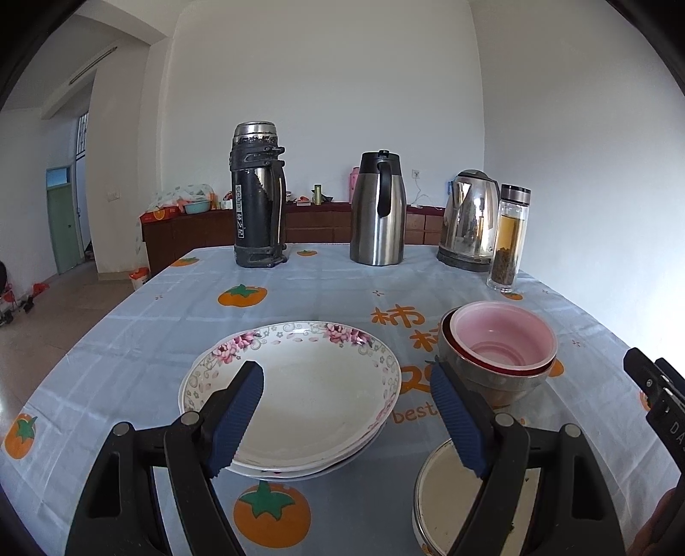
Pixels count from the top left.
Report the point-to-point distance between the spot at pixel (263,155) and the spot at pixel (391,328).
A: 21 centimeters
B: 43 centimeters
=> B
For my depth test, please say which of the spot at pixel (221,119) and the spot at pixel (140,341) is the farther object.
A: the spot at pixel (221,119)
B: the spot at pixel (140,341)
=> A
please estimate depth for the spot at pixel (416,156)
A: 24 centimeters
B: 231 centimeters
C: 109 centimeters
D: 52 centimeters
=> B
I'm trying to tell which is farther from the camera, the spot at pixel (391,328) or the spot at pixel (263,155).
A: the spot at pixel (263,155)
B: the spot at pixel (391,328)
=> A
What's the 3D distance the spot at pixel (140,341) to the spot at pixel (221,119)?
A: 275 centimeters
B: 545 centimeters
C: 1082 centimeters
=> A
